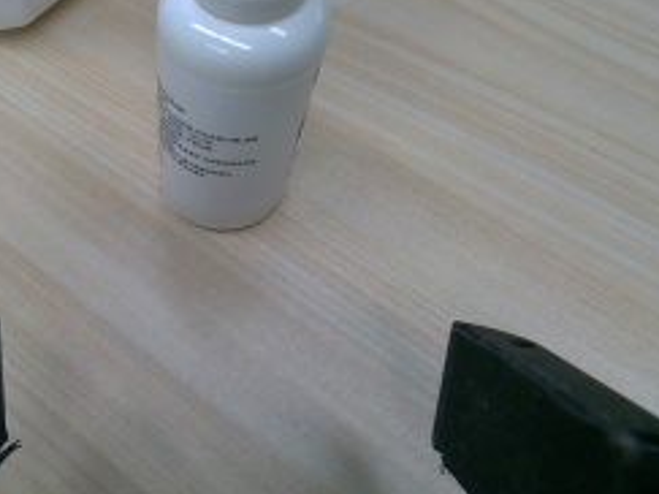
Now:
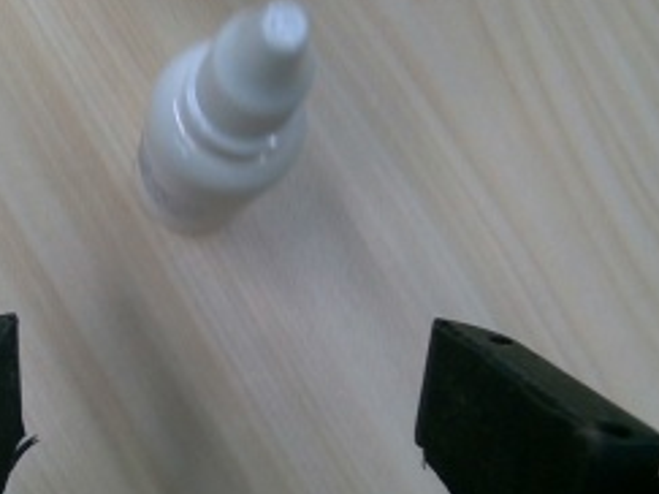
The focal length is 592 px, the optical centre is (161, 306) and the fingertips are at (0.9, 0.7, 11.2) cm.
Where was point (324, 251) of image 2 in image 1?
[393, 198]
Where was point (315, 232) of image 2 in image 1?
[374, 187]
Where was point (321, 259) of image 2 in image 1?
[395, 206]
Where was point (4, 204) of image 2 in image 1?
[35, 266]
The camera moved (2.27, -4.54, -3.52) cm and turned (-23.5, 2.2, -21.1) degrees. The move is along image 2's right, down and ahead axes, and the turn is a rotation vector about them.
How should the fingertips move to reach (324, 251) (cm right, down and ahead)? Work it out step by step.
In image 1: (393, 198)
Lens distortion: small
With the camera's turn undone = (393, 198) rotated by (23.5, -2.2, 21.1) degrees = (472, 28)
Parallax in y = 28 − 251 = -223 px
Pixels from centre = 28 − 306 = -278 px
Depth = (focal length × move down − pixels from centre × move ahead) / parallax = (592 × (-4.54) − (-278) × (-3.52)) / (-223) = (-2687.68 − 978.56) / (-223) = -3666.24 / (-223) = 16.4 cm
Right of the camera = (x − centre x) × depth / focal length = (324 − 161) × 16.4 / 592 = 4.5 cm
Down from the camera = (y − centre y) × depth / focal length = (251 − 306) × 16.4 / 592 = -1.5 cm
From the fingertips = (right, down, depth) − fingertips = (4.5, -1.5, 16.4) − (0.9, 0.7, 11.2) = (3.6, -2.2, 5.2) cm
Between the fingers? no
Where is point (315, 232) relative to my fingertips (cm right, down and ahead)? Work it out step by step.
In image 1: (374, 187)
Lens distortion: small
With the camera's turn undone = (374, 187) rotated by (23.5, -2.2, 21.1) degrees = (460, 7)
Parallax in y = 7 − 232 = -225 px
Pixels from centre = 7 − 306 = -299 px
Depth = (focal length × move down − pixels from centre × move ahead) / parallax = (592 × (-4.54) − (-299) × (-3.52)) / (-225) = (-2687.68 − 1052.48) / (-225) = -3740.16 / (-225) = 16.6 cm
Right of the camera = (x − centre x) × depth / focal length = (315 − 161) × 16.6 / 592 = 4.3 cm
Down from the camera = (y − centre y) × depth / focal length = (232 − 306) × 16.6 / 592 = -2.1 cm
From the fingertips = (right, down, depth) − fingertips = (4.3, -2.1, 16.6) − (0.9, 0.7, 11.2) = (3.4, -2.8, 5.4) cm
Between the fingers? no
